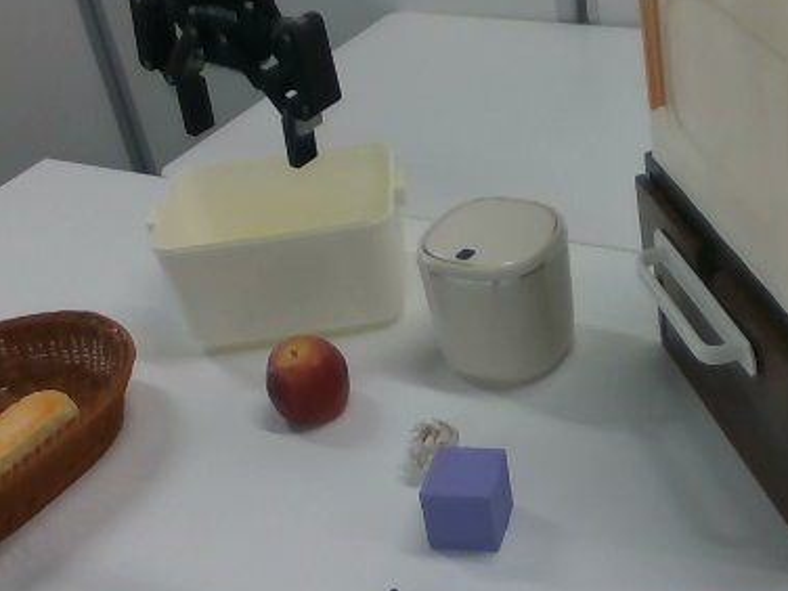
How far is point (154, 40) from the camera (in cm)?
83.8
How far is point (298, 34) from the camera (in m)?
0.766
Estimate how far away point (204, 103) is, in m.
0.872
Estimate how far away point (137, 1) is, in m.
0.821
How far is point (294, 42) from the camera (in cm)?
76.7
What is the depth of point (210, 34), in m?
0.804
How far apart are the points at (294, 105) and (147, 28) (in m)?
0.120
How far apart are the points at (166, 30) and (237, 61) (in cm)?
8.2
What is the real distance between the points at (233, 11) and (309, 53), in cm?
5.3
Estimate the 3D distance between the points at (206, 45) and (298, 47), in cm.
8.1
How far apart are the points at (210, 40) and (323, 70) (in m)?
0.080
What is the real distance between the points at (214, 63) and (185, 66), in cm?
2.2
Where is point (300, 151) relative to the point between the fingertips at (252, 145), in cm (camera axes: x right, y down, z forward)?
3.9, 0.8, -3.4
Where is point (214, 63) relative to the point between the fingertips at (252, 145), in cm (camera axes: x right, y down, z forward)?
-1.5, -4.7, -4.2
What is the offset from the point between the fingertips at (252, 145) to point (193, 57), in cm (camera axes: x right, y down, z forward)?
-3.3, -5.4, -2.6
